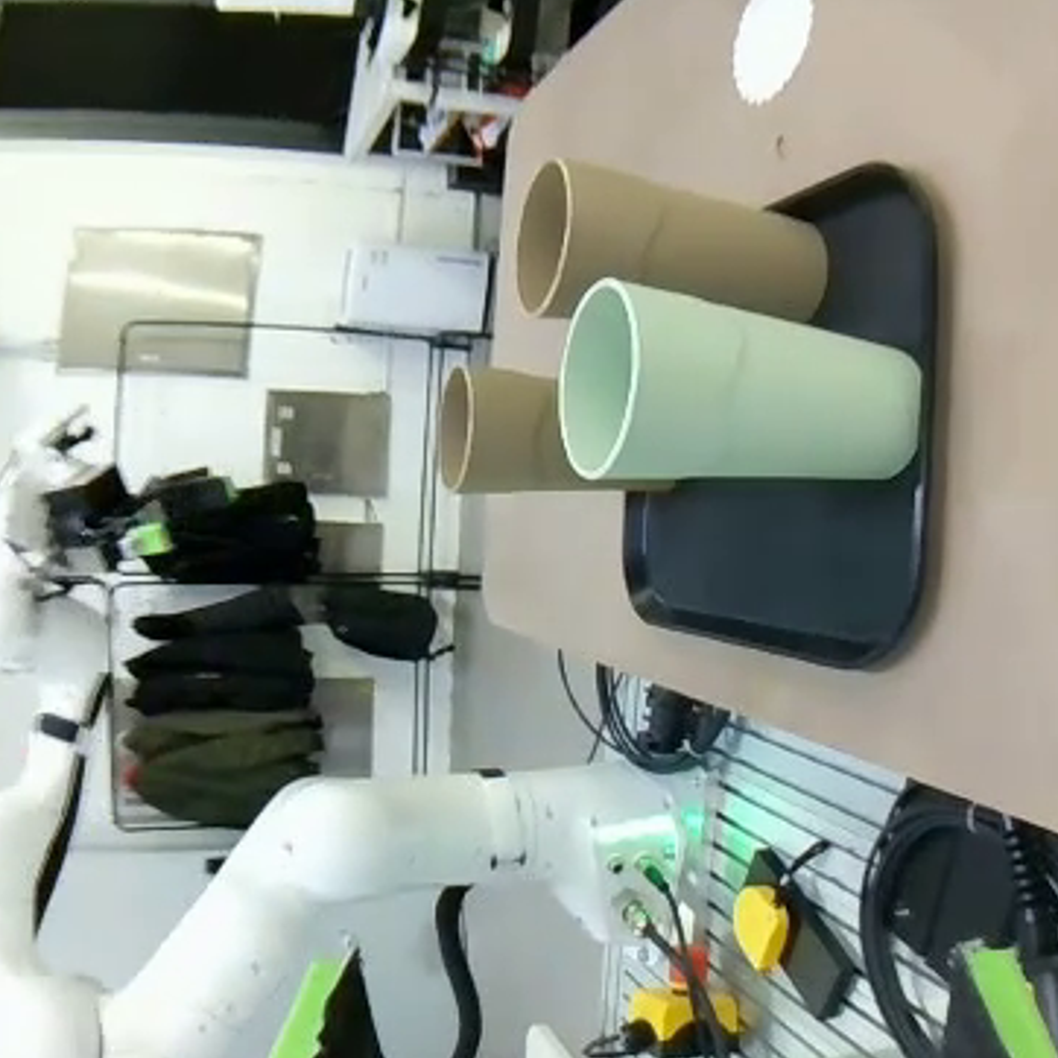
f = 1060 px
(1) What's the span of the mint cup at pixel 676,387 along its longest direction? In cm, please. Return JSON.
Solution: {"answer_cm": 17.0}
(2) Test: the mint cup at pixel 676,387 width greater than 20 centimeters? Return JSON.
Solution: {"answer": false}
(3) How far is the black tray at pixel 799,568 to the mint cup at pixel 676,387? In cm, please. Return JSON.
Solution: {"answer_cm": 19.8}
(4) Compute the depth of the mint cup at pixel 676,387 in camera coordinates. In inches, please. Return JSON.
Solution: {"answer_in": 16.5}
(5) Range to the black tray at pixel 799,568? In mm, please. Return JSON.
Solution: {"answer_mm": 593}
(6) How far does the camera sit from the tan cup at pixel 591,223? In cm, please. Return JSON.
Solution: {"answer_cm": 48.2}
